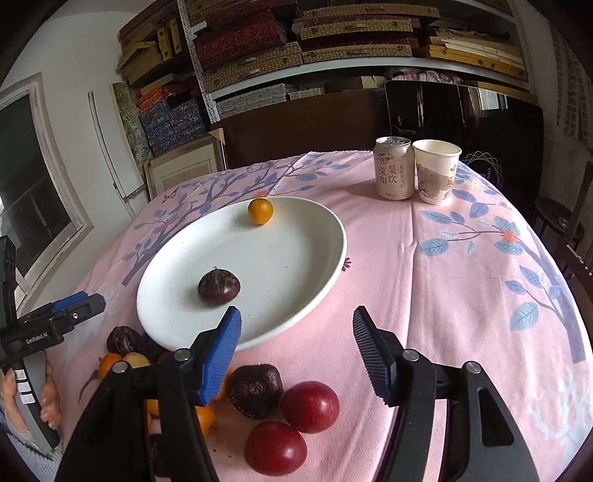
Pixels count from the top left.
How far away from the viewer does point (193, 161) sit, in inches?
about 45.3 in
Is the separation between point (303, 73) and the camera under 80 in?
yes
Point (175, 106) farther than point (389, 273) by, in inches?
about 35.1 in
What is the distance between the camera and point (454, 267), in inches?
about 7.8 in
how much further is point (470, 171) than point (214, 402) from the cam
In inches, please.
about 7.3 in
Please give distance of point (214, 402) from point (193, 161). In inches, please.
about 51.5 in
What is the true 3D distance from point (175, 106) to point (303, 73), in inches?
about 34.4 in
